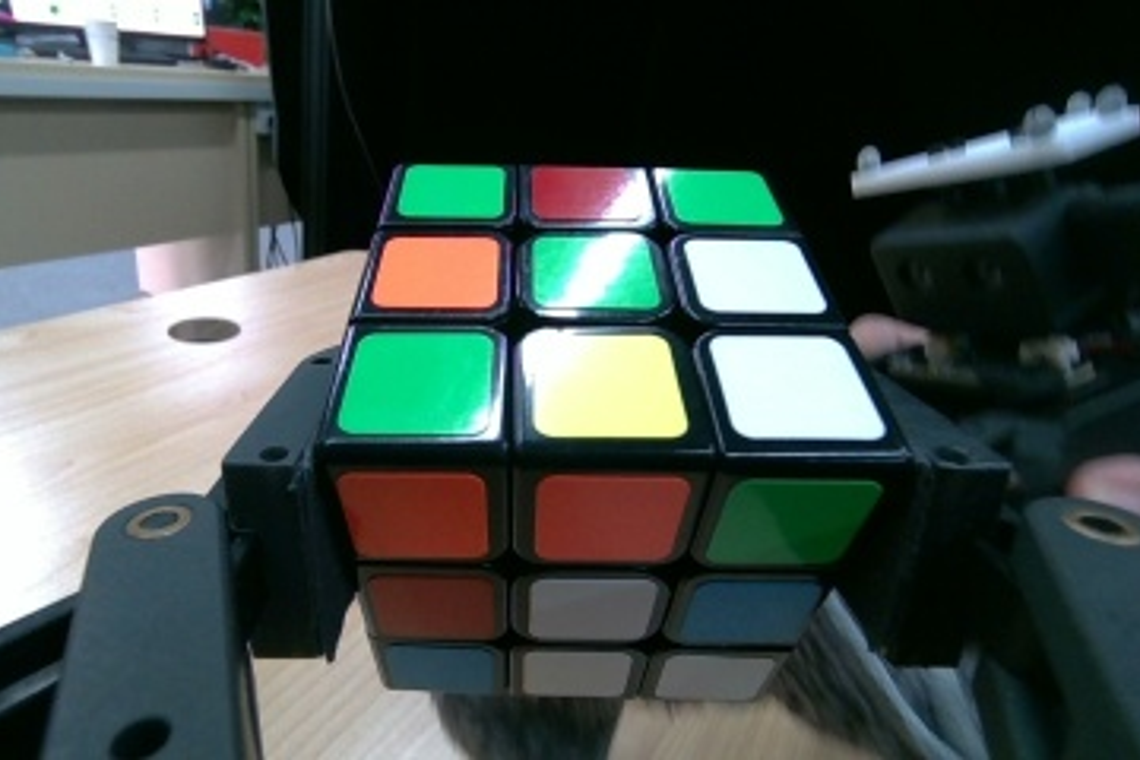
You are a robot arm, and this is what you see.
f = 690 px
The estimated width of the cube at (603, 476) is 6 centimetres.
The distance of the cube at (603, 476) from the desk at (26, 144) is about 174 centimetres.
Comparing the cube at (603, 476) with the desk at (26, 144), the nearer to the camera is the cube.
